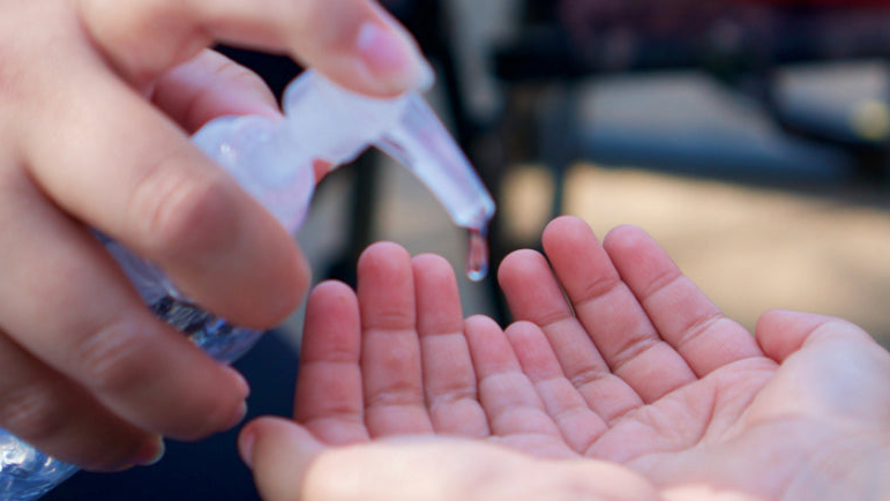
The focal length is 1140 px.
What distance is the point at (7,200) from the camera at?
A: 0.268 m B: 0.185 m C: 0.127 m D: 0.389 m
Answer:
B
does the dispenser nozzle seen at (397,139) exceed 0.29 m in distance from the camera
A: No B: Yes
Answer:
A
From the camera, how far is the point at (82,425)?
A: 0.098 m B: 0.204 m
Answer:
B
